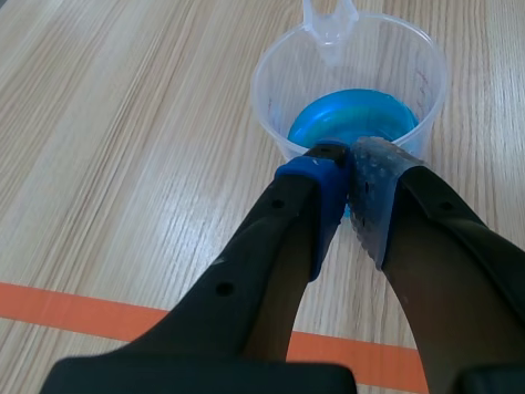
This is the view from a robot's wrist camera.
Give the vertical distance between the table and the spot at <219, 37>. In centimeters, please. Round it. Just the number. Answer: 0
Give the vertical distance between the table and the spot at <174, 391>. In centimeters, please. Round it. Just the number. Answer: 19
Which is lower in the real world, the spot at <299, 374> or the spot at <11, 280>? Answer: spot at <11, 280>
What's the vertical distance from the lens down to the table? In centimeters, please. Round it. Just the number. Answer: 24
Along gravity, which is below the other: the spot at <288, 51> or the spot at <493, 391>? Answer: spot at <288, 51>
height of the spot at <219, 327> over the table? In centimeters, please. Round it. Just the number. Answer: 17
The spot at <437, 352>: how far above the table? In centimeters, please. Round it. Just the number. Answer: 14
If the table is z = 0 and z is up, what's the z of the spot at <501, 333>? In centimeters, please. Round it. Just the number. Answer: 16
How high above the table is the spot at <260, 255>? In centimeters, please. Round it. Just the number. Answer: 17
